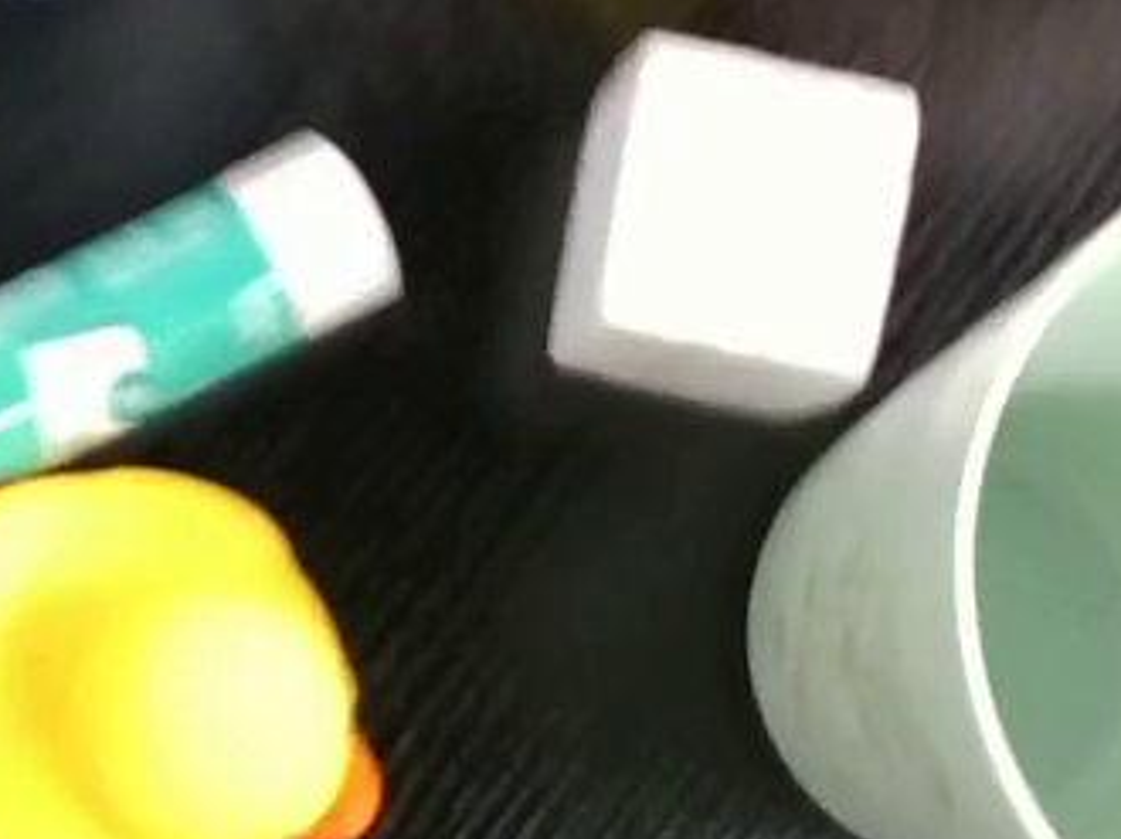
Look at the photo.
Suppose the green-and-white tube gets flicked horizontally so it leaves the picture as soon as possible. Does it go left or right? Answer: left
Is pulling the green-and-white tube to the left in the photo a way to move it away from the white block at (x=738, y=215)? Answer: yes
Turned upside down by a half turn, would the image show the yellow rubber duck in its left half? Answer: no
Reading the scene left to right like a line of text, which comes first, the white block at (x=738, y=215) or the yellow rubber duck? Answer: the yellow rubber duck
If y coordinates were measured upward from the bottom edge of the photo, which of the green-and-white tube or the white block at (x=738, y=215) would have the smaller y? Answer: the green-and-white tube
